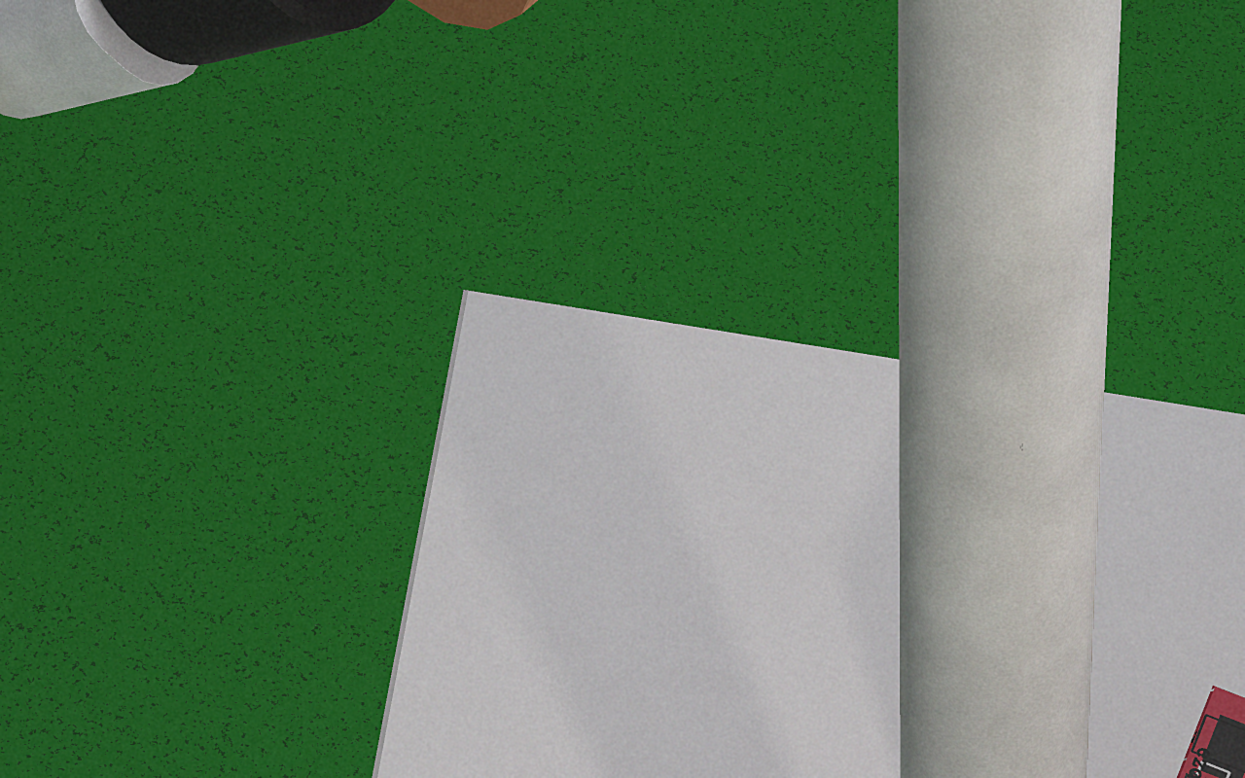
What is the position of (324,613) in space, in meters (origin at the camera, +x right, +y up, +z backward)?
(-0.173, -0.130, -2.286)

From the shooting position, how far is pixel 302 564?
2.31 meters

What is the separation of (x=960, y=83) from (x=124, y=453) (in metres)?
1.53

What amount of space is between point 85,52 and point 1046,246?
0.963 ft

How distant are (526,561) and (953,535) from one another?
508 mm

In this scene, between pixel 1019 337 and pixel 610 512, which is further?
pixel 610 512

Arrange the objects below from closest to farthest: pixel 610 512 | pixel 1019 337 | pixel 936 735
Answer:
1. pixel 1019 337
2. pixel 936 735
3. pixel 610 512

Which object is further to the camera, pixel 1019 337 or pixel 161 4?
pixel 161 4

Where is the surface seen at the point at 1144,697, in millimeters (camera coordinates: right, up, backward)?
(191, -113, -1440)

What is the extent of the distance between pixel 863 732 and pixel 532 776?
4.82 inches

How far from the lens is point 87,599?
227.3cm

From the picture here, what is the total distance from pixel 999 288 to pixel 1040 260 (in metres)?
0.01

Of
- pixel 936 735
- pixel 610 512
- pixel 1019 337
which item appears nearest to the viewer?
pixel 1019 337

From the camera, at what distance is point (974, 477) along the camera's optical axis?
938 millimetres

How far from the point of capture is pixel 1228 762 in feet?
3.97

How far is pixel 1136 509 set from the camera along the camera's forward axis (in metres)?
1.50

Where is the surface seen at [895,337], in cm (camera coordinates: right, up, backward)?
(17.2, 3.2, -247.9)

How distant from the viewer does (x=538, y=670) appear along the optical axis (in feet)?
4.65

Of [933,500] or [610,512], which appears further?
[610,512]

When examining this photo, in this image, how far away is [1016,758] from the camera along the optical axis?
1003mm

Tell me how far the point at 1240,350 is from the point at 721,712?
115.8cm

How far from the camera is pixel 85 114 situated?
2526mm

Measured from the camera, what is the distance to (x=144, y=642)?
2257 mm
